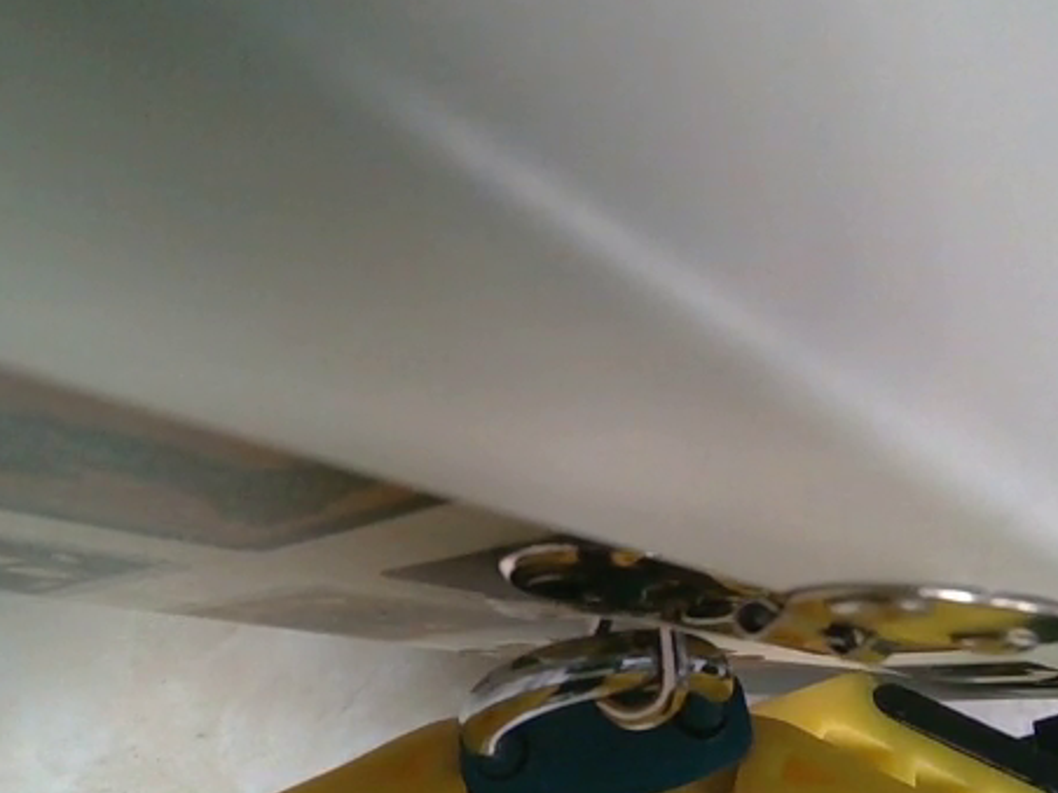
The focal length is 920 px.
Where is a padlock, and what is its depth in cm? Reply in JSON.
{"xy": [605, 747], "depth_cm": 7.7}
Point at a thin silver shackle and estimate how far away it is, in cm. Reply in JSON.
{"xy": [612, 677], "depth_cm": 7.7}
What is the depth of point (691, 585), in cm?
7.1
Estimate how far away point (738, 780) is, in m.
0.079
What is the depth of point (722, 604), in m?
0.073
